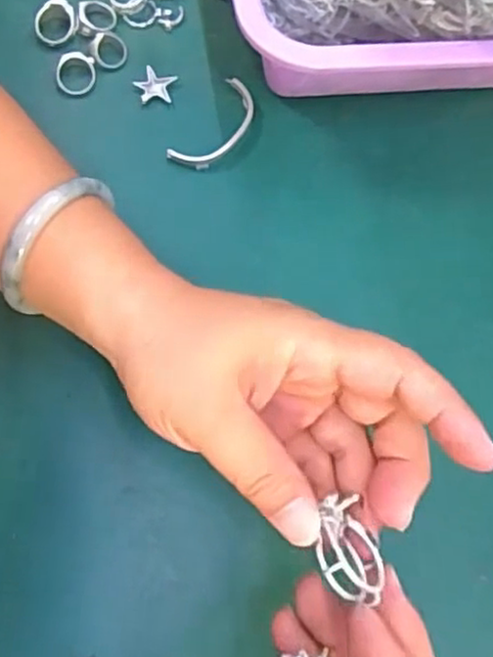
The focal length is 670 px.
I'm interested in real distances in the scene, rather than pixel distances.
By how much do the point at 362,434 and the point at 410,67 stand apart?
0.17 meters

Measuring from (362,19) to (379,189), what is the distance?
9.4cm

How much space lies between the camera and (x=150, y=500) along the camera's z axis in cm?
32.7

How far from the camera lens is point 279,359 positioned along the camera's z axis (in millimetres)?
250

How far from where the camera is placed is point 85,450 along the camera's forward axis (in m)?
0.33

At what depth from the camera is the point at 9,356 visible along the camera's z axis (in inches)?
12.87

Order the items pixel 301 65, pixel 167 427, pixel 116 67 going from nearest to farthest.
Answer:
1. pixel 167 427
2. pixel 301 65
3. pixel 116 67

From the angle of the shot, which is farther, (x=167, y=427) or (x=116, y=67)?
(x=116, y=67)

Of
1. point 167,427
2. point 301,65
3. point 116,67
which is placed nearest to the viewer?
point 167,427

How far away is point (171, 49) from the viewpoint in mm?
380

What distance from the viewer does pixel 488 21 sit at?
1.030ft

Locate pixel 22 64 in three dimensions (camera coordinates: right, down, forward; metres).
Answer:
(-0.130, -0.153, 0.355)

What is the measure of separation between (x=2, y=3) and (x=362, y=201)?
0.807 ft

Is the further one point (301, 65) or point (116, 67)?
point (116, 67)

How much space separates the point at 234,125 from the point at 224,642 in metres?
0.25

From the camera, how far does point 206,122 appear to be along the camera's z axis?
371 millimetres

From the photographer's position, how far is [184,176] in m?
0.36

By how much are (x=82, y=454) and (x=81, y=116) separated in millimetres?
181

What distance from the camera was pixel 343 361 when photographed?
248 millimetres

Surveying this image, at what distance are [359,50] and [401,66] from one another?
2.1 cm

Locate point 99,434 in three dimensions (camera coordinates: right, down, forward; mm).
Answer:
(-71, 47, 328)

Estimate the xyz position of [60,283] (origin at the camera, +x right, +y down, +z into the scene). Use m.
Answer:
(-0.076, -0.019, 0.269)
